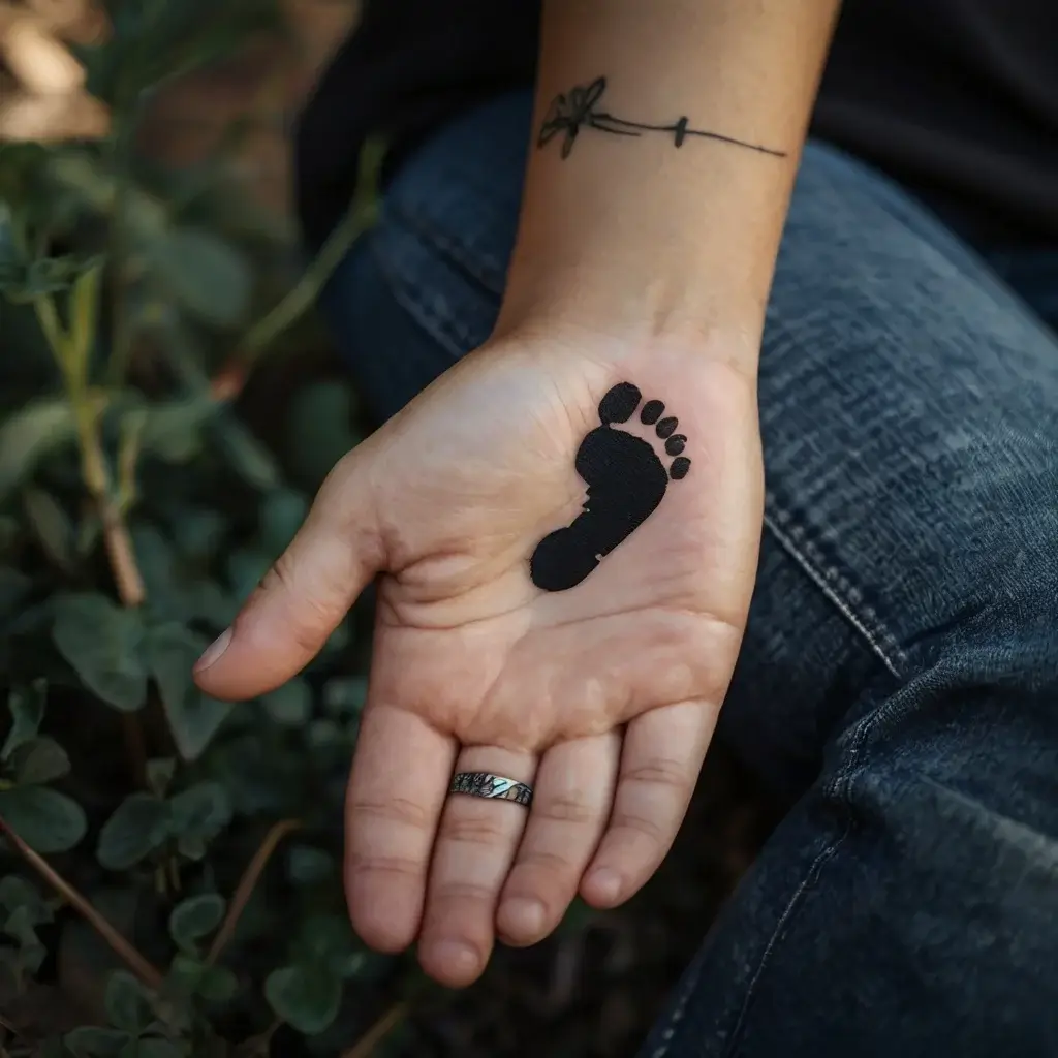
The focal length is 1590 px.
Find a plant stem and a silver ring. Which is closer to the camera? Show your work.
Plant stem: pixel (307, 281), depth ≈ 49.7 cm
Silver ring: pixel (491, 786), depth ≈ 38.8 cm
Depths: 38.8 < 49.7
Answer: silver ring
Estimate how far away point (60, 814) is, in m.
0.383
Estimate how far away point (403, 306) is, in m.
0.481
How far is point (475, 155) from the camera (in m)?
0.483
